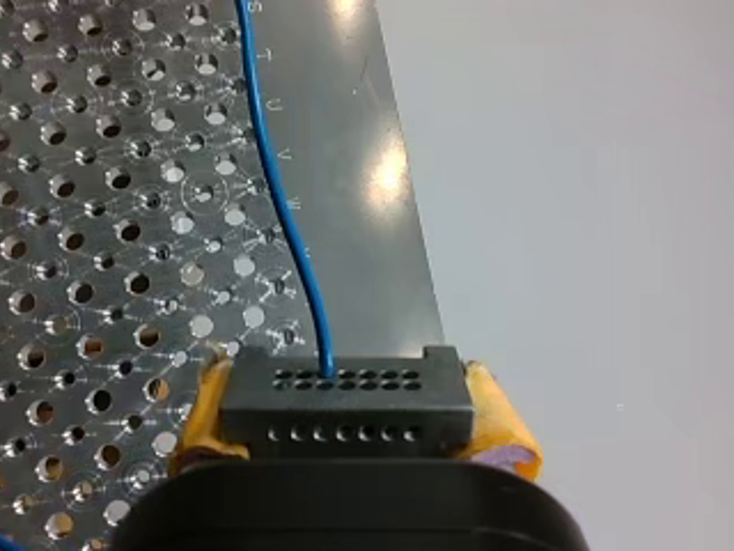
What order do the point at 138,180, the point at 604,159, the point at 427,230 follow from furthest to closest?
the point at 604,159
the point at 427,230
the point at 138,180

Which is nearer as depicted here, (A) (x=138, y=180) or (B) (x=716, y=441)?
(A) (x=138, y=180)

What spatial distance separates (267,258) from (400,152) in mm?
69

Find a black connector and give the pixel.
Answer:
(347, 398)

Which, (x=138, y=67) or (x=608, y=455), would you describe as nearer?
(x=138, y=67)

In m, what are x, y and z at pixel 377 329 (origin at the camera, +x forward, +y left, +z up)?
(0.268, -0.004, -0.021)

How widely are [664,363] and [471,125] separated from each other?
5.10 inches

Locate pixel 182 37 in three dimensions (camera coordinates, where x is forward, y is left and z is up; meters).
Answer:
(0.268, 0.071, 0.092)

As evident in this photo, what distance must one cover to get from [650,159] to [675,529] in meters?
0.157

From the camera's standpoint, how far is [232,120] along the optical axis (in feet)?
0.876

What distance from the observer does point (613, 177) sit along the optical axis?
0.998ft

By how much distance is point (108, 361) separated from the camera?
24.6 cm

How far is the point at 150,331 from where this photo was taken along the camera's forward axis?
25.2cm

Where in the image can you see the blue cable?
[278, 187]

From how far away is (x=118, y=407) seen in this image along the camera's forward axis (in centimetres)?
24.4

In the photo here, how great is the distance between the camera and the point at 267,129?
26.4 centimetres

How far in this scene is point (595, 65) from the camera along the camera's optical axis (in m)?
0.309

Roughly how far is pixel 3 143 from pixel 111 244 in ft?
0.177

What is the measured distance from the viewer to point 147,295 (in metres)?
0.252
